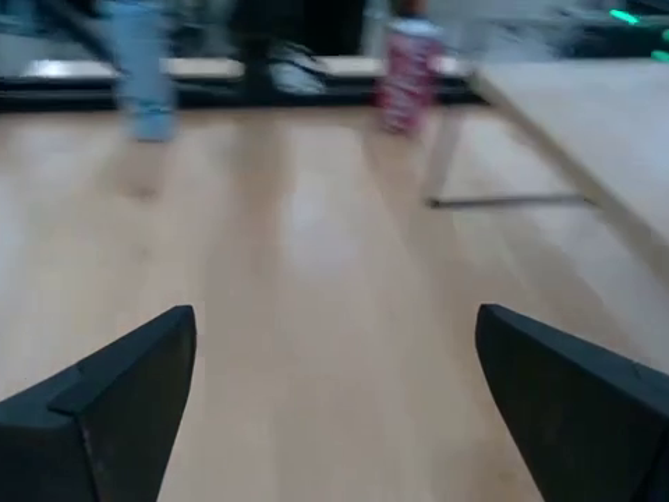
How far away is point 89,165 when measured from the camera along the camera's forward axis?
1.582ft

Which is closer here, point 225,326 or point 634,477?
point 634,477

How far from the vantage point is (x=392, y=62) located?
538mm

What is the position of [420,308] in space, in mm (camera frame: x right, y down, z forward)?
(67, 46, 369)

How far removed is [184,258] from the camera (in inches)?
15.15

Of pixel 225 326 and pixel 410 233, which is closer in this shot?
pixel 225 326

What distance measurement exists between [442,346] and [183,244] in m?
0.237

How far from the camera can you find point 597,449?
74mm

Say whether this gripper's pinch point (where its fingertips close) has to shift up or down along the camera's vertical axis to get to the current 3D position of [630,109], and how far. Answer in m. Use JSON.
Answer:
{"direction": "up", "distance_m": 0.117}

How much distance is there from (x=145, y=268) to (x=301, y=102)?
1.185ft

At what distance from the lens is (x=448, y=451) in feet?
0.929

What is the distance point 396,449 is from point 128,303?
8.81 inches

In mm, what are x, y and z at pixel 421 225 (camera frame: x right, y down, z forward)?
(84, -25, 451)

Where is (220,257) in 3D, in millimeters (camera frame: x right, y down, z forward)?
(-101, 5, 391)

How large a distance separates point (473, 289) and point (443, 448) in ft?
0.485

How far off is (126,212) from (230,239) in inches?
4.46

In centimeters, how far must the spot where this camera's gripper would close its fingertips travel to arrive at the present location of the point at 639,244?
19.2

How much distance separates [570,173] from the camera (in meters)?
0.275

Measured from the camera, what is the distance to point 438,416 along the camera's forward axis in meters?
0.300

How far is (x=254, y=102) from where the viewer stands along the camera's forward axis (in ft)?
2.024

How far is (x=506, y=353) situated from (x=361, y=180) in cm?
41.8

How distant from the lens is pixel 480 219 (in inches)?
18.41

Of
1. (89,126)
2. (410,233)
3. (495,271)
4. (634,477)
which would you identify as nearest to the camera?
(634,477)

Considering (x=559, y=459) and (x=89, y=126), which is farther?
(x=89, y=126)

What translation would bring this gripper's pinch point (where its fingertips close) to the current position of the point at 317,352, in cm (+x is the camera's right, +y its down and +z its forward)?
(-1.3, 5.5, 21.7)

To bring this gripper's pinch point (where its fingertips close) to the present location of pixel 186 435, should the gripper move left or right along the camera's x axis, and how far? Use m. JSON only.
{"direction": "left", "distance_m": 0.092}

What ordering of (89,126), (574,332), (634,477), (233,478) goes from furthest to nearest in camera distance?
(89,126) → (574,332) → (233,478) → (634,477)
